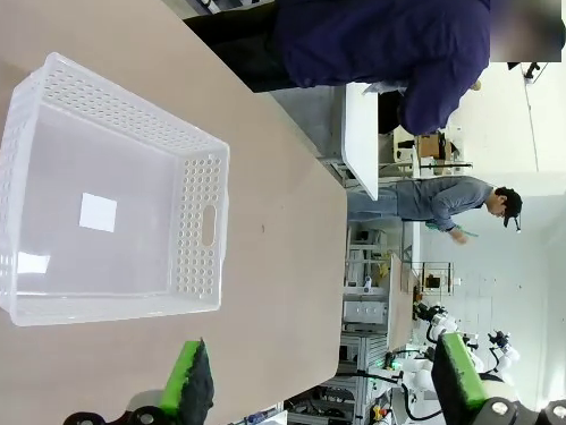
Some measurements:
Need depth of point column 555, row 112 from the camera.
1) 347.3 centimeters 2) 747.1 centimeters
1
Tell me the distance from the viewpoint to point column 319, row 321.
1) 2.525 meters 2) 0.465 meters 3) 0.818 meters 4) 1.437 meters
4
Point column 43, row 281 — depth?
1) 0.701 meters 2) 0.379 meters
2
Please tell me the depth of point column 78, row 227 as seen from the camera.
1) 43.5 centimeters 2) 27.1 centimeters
1
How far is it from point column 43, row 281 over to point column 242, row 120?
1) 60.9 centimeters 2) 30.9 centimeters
1
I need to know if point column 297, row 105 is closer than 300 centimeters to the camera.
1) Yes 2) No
1
